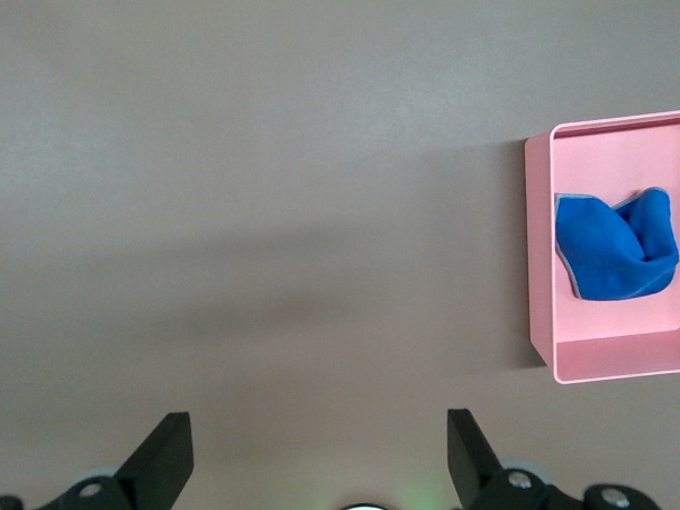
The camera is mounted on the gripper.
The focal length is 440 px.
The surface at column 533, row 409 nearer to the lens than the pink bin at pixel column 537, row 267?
nope
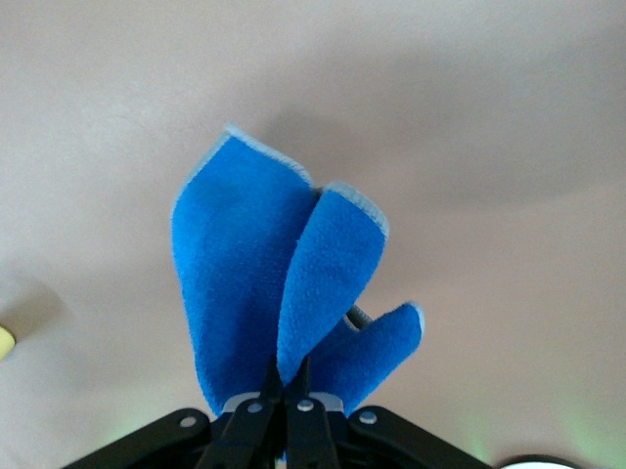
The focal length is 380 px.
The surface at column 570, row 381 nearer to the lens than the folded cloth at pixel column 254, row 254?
nope
